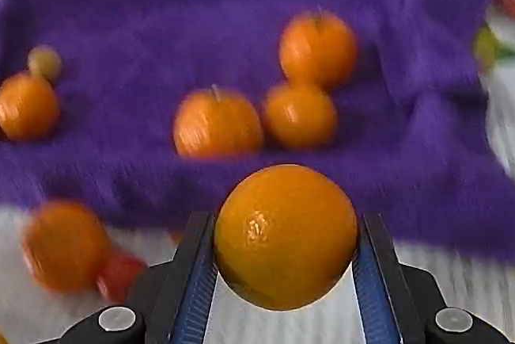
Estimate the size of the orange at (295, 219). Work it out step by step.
Real size ≈ 3.4 cm
Opposite edges: (243, 299), (324, 176)
Apparent size = sqrt((324 - 243)^2 + (299 - 176)^2) = 147 px
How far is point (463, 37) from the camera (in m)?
0.295
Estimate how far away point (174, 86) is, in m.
0.298
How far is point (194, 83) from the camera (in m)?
0.297
